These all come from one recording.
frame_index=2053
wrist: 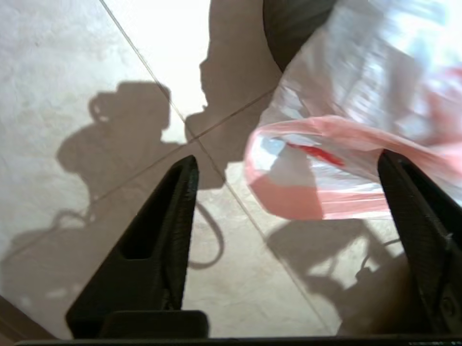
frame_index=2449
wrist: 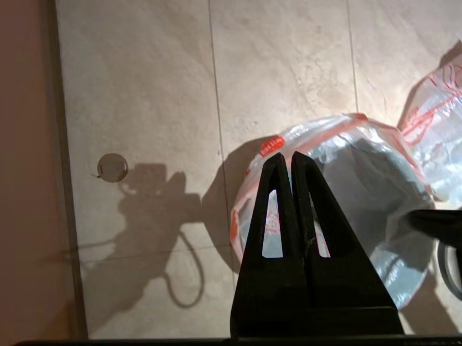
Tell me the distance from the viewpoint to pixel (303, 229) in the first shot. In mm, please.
433 millimeters

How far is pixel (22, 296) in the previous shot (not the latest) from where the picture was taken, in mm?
410 millimeters

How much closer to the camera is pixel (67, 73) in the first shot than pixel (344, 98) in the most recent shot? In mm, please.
289 millimeters

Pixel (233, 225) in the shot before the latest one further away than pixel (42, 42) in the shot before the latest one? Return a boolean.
true

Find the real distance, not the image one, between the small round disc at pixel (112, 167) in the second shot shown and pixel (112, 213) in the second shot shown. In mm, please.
94 millimeters

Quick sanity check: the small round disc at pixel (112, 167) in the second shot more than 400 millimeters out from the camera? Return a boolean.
true

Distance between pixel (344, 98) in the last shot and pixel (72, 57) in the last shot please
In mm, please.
534 millimeters

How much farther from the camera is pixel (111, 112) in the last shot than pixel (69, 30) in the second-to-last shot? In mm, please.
271 millimeters

